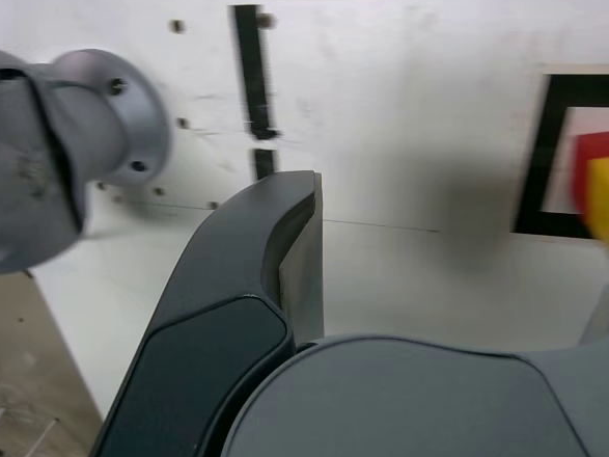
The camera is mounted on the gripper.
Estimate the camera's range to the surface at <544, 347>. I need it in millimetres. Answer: approximately 323 millimetres
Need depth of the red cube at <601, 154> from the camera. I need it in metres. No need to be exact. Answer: approximately 0.22 metres
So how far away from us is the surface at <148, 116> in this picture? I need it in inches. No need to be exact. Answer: approximately 12 inches
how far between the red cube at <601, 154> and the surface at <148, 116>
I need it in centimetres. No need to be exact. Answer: approximately 29 centimetres
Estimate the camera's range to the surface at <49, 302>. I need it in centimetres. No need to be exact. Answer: approximately 47 centimetres
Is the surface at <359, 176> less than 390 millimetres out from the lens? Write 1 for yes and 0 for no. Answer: 1
